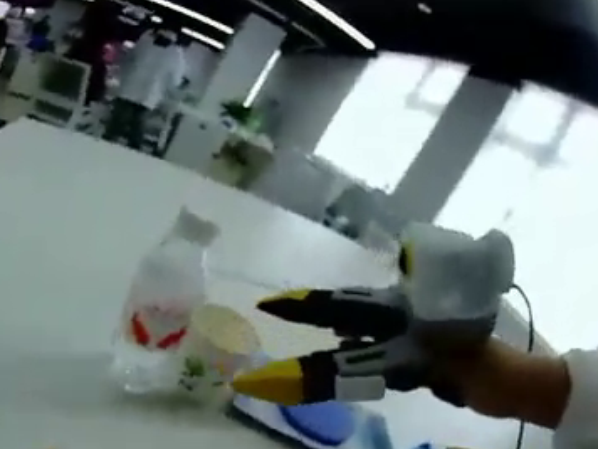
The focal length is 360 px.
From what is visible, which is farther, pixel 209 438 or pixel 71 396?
pixel 209 438

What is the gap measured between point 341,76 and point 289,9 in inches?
51.72

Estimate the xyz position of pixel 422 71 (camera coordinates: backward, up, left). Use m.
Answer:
(-3.637, 1.781, -1.426)

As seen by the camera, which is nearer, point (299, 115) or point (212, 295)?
point (212, 295)

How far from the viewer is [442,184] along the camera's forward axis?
3035 millimetres

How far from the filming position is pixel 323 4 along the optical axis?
12.763 ft

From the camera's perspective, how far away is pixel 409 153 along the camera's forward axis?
3.457 m

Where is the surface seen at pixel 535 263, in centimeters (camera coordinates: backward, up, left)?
(-216.9, -16.2, -171.8)

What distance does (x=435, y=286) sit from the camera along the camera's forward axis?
0.210m

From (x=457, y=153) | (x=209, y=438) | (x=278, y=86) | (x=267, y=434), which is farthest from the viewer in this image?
(x=278, y=86)

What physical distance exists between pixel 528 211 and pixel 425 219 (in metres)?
0.969

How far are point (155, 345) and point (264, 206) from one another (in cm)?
92.7

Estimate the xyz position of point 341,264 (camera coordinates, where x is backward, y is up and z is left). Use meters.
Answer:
(-1.041, -0.115, -0.126)

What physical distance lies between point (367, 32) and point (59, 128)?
459.0 cm

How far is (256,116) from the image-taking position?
360.4 cm

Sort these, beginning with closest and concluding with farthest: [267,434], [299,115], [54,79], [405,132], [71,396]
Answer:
[71,396] → [267,434] → [54,79] → [405,132] → [299,115]

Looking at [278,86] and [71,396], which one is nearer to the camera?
[71,396]

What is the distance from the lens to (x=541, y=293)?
2058 mm

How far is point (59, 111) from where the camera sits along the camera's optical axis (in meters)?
2.065

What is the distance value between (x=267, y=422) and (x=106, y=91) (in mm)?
2780

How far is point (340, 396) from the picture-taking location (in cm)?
20.3

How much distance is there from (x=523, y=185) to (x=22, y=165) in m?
2.970

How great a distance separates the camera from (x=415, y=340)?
0.220 meters
